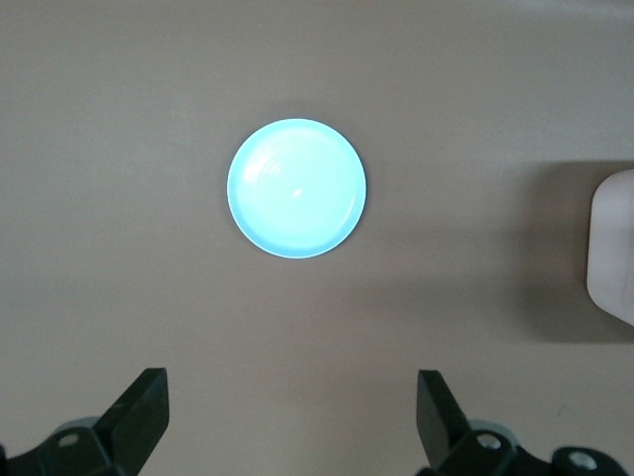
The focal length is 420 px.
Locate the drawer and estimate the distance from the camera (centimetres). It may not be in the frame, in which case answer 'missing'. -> missing
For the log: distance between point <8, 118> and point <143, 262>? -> 27.0 centimetres
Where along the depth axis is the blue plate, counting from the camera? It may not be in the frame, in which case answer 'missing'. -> 57.9 centimetres
